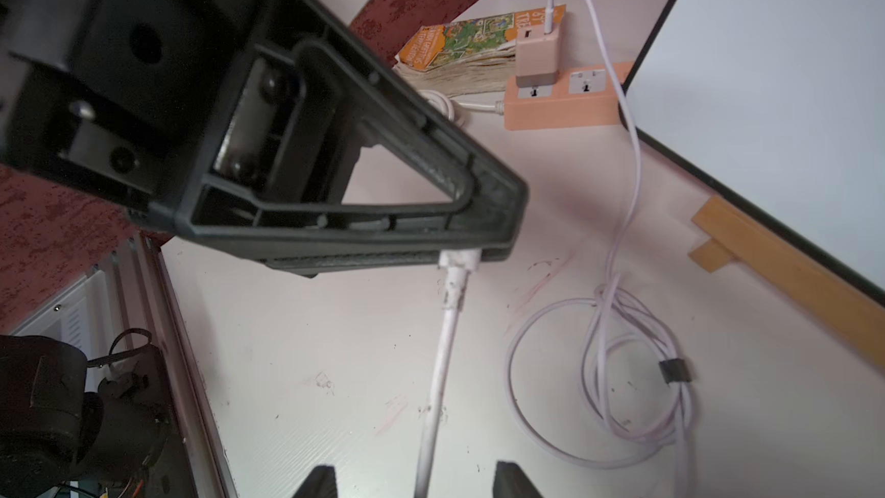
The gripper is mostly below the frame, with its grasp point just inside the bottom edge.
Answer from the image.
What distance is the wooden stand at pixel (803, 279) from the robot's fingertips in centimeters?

25.1 cm

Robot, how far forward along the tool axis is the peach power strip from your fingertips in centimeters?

33.3 cm

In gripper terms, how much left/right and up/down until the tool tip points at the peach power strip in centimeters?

right: 16.5 cm, up: 9.3 cm

